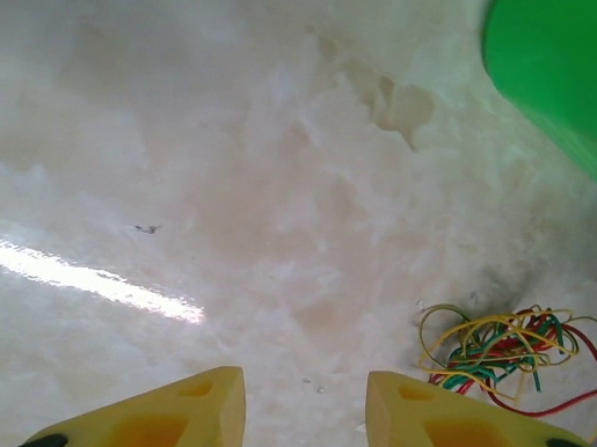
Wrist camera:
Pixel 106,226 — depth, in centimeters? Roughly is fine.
Roughly 17 centimeters from the viewpoint.
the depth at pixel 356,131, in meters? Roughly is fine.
0.21 meters, roughly.
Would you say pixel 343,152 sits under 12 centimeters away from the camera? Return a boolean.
False
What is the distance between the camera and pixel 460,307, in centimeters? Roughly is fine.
Maybe 31 centimeters.
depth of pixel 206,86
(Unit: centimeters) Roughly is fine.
Depth: 17 centimeters.
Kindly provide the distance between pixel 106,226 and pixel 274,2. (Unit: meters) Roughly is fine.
Around 0.10 meters.
